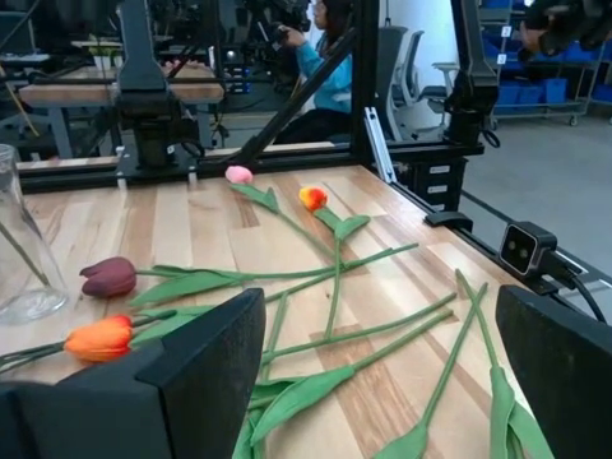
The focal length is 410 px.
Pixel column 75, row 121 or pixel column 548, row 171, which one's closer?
Comparing pixel column 548, row 171 and pixel column 75, row 121, the smaller distance from the camera belongs to pixel column 75, row 121.
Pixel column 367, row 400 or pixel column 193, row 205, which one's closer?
Comparing pixel column 193, row 205 and pixel column 367, row 400, the smaller distance from the camera belongs to pixel column 367, row 400.
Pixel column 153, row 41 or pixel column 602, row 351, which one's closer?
Comparing pixel column 602, row 351 and pixel column 153, row 41, the smaller distance from the camera belongs to pixel column 602, row 351.
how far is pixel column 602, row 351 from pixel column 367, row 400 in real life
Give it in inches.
As the crow flies, pixel column 367, row 400 to pixel column 602, row 351 is 9.5 inches.
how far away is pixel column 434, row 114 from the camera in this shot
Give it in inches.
The distance from the camera to pixel column 434, row 114 is 167.3 inches.
